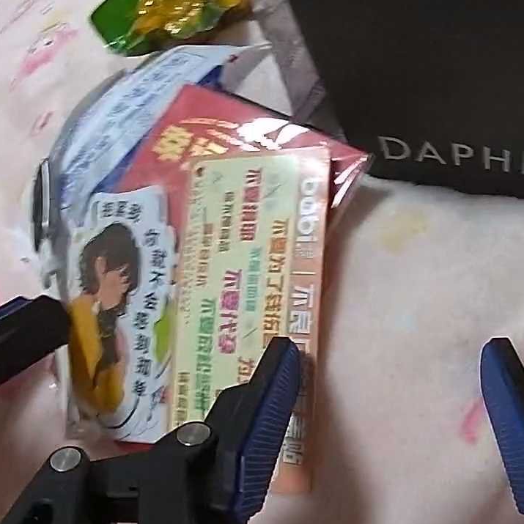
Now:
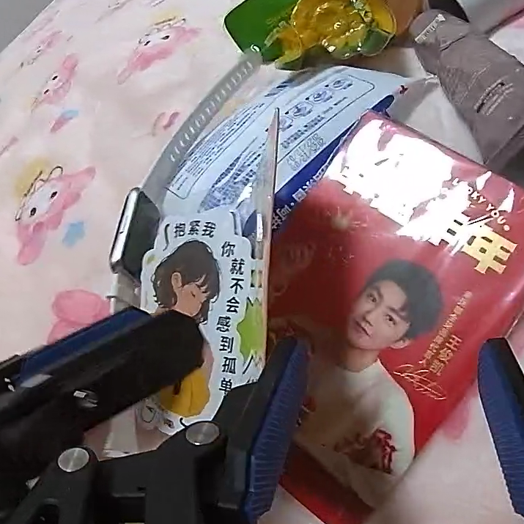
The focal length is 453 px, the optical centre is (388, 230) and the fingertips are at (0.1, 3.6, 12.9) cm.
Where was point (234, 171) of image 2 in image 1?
[81, 158]
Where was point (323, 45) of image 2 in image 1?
[167, 28]
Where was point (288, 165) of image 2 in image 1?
[122, 144]
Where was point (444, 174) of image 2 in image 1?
[246, 129]
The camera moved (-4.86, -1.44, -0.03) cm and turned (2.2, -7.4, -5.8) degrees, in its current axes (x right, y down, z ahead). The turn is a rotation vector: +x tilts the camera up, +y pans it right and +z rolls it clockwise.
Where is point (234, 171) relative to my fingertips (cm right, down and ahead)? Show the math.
Match in image 1: (81, 158)
Lens distortion: too large to triangulate
Depth by eye: about 19.3 cm
Right of the camera: about -6.9 cm
Down from the camera: about -2.6 cm
Offset = (right, down, depth) - fingertips = (-6.9, -2.6, 19.3) - (0.1, 3.6, 12.9) = (-7.0, -6.2, 6.4) cm
Between the fingers? no
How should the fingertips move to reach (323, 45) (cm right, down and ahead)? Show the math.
Match in image 1: (167, 28)
Lens distortion: too large to triangulate
Depth by eye: about 23.7 cm
Right of the camera: about -3.6 cm
Down from the camera: about -10.4 cm
Offset = (right, down, depth) - fingertips = (-3.6, -10.4, 23.7) - (0.1, 3.6, 12.9) = (-3.7, -14.0, 10.8) cm
Between the fingers? no
